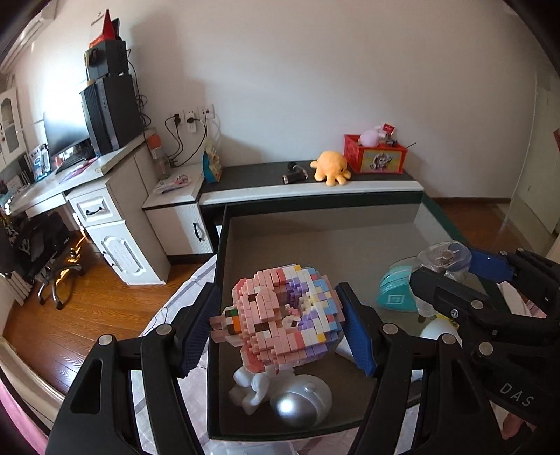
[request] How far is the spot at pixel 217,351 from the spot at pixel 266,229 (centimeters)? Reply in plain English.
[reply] Roughly 16.3 centimetres in a straight line.
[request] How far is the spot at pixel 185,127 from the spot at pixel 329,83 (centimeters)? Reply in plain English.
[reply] Roughly 82.8 centimetres in a straight line.
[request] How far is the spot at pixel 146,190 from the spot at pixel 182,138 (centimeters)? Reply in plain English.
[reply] Roughly 35.7 centimetres in a straight line.
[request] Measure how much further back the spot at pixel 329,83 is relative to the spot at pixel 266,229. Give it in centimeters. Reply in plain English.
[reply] by 67.5 centimetres
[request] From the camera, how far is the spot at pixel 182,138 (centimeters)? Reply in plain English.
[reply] 105.8 centimetres, roughly.
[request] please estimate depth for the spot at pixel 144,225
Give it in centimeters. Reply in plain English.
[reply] About 93.3 centimetres.
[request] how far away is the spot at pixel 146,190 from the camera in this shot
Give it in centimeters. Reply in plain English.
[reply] 95.0 centimetres from the camera.
